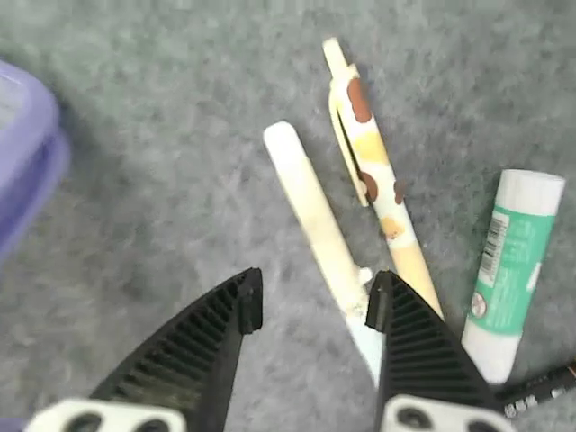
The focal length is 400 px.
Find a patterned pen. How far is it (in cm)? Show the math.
Location: (376, 186)
Edge pixels: (355, 190), (394, 175)
Size in the image = √((394 − 355)² + (190 − 175)²) = 42 px
Real size ≈ 1.5 cm
Depth = focal length × real size ÷ size in the image = 400 × 1.5 ÷ 42 = 14.3 cm
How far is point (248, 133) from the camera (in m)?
0.149
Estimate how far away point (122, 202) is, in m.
0.153
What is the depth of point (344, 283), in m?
0.156
